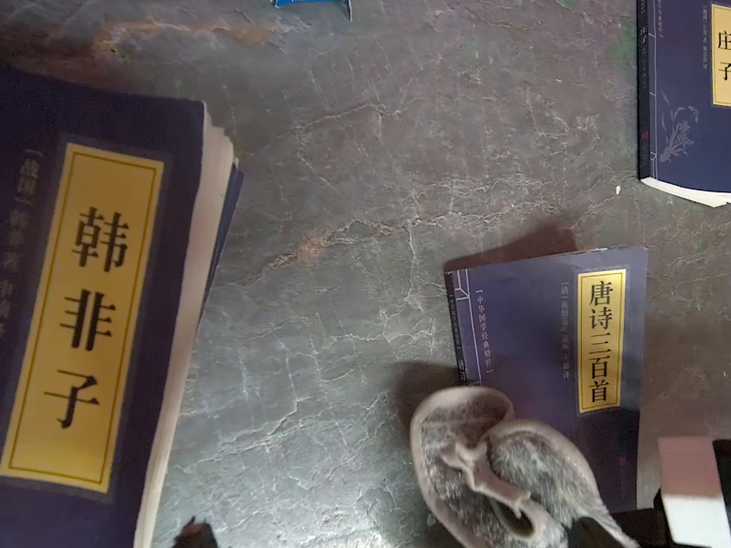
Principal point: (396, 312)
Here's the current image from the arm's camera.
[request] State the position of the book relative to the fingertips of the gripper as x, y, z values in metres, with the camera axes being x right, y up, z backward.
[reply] 0.087, 0.033, -0.169
